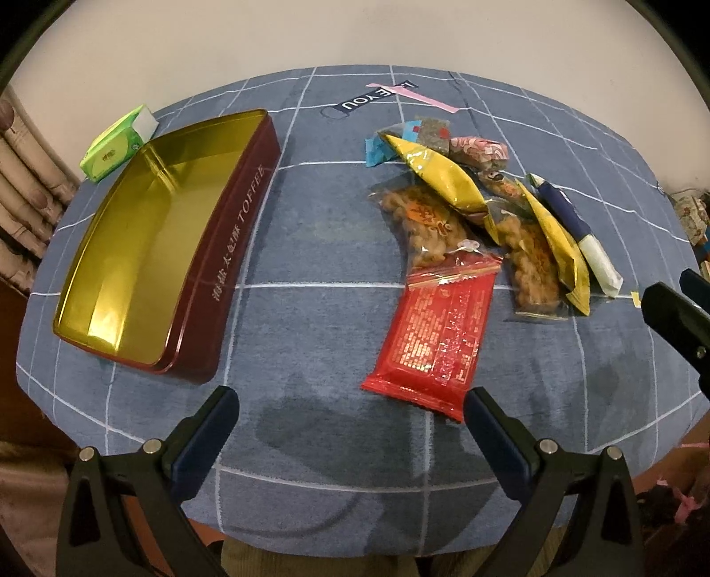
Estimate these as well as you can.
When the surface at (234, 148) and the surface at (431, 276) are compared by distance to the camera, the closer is the surface at (431, 276).
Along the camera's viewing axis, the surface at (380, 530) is 0.116 m out.
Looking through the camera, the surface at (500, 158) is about 0.175 m away.
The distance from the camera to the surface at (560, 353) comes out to 0.148 m.
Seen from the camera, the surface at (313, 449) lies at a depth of 0.139 m.
